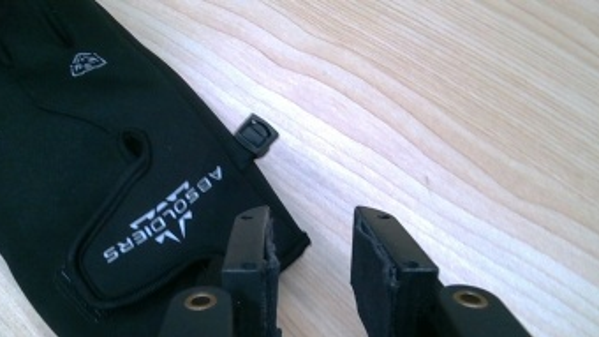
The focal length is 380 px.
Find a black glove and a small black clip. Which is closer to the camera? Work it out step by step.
Black glove: at (104, 177), depth ≈ 14.2 cm
Small black clip: at (256, 134), depth ≈ 17.4 cm
Compare the depths: 14.2 < 17.4
Closer: black glove
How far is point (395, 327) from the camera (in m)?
0.075
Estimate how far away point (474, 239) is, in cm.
16.9
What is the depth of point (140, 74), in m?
0.160
